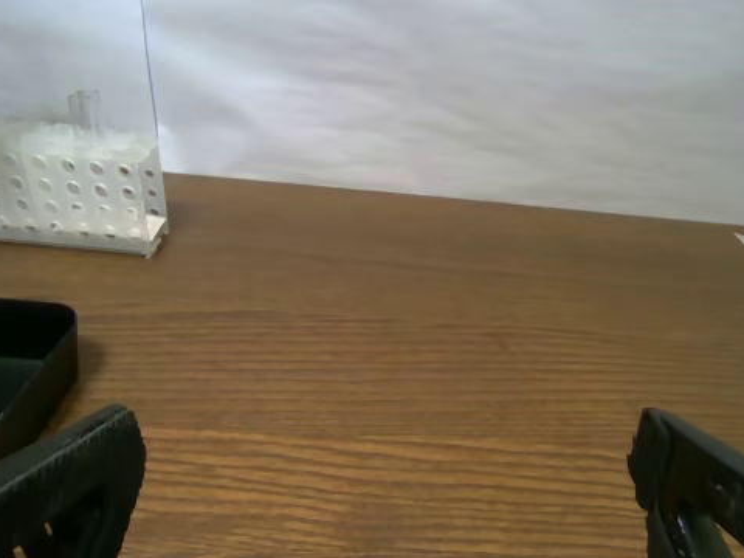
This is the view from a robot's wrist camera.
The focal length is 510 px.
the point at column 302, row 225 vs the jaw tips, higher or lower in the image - higher
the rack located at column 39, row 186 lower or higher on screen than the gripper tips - higher
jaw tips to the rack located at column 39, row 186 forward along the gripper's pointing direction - 11.9 in
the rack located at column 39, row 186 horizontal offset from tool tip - left 12.1 in
